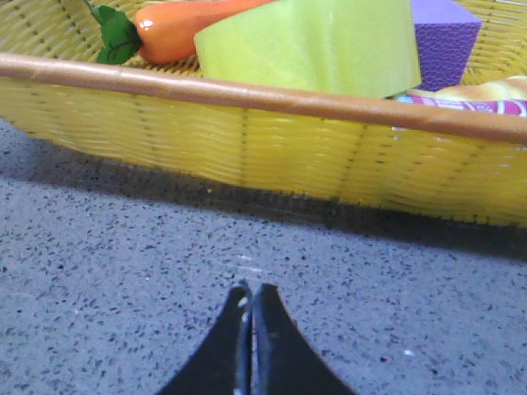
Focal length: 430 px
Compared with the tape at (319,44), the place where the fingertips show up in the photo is lower.
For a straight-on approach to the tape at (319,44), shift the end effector 2.9 centimetres right and 6.9 centimetres up.
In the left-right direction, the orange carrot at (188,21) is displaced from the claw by 4.4 centimetres left.
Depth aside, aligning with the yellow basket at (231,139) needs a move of 0.8 centimetres left and 3.1 centimetres up.
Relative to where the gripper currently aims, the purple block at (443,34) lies 12.8 centimetres right and 7.3 centimetres up.
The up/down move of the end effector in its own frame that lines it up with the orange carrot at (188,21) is 8.3 centimetres up.
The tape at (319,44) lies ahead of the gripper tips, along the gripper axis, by 9.1 centimetres.
